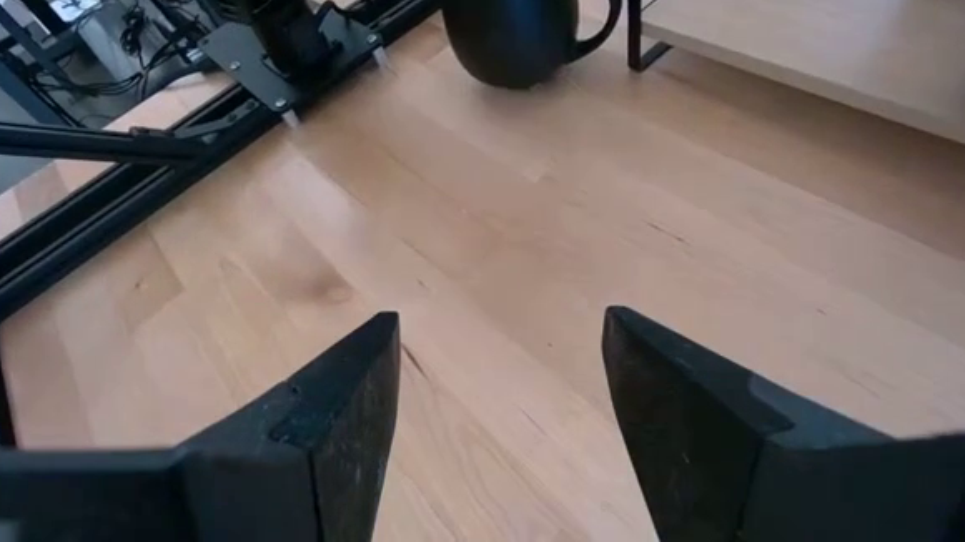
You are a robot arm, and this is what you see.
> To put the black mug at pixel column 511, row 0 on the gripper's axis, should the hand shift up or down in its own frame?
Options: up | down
up
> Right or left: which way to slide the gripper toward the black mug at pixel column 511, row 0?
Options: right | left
right
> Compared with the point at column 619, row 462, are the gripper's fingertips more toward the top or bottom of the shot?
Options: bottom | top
top
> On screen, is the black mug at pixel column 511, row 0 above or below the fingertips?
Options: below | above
above
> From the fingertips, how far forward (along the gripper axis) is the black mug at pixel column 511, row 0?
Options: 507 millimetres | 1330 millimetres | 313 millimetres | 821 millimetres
313 millimetres
